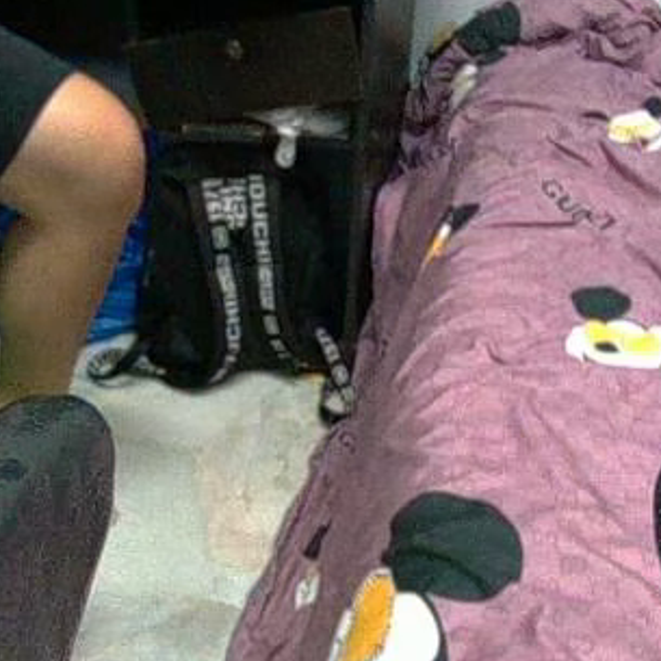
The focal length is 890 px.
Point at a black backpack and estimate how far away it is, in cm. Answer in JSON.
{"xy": [235, 295], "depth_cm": 128.7}
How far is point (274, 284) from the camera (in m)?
1.285
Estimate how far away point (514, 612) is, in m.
0.525
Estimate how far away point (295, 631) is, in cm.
98.6
